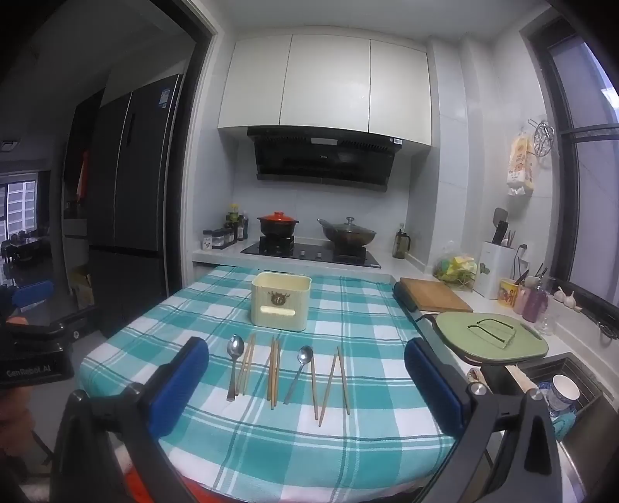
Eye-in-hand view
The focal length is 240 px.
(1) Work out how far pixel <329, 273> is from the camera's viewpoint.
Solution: Approximately 1.120 m.
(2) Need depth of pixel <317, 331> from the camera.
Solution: Approximately 0.657 m.
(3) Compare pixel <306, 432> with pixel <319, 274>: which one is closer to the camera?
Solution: Pixel <306, 432>.
